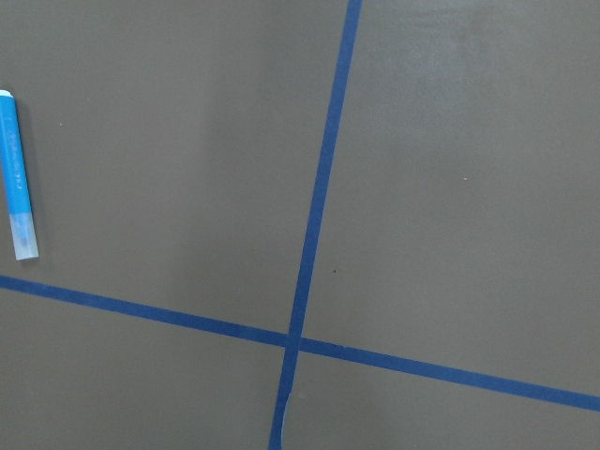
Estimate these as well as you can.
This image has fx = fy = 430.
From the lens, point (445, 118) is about twelve inches away.
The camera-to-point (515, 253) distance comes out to twelve inches.
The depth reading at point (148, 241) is thirteen inches.
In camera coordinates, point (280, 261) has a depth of thirteen inches.
